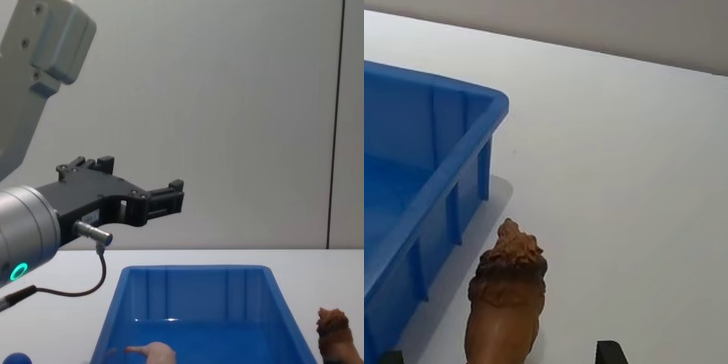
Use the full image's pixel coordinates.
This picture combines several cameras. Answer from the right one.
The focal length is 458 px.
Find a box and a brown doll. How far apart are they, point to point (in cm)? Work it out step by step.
Box: at (376, 115), depth ~ 32.0 cm
Brown doll: at (499, 325), depth ~ 18.7 cm
Difference in the image plane ~ 14.8 cm
Depth difference = 32.0 - 18.7 = 13.3 cm
Total distance = sqrt(difference in the image plane**2 + depth difference**2) = sqrt(14.8**2 + 13.3**2) = 19.9 cm
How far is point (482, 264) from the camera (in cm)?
19.9
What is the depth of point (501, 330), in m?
0.19
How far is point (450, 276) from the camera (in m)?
0.27
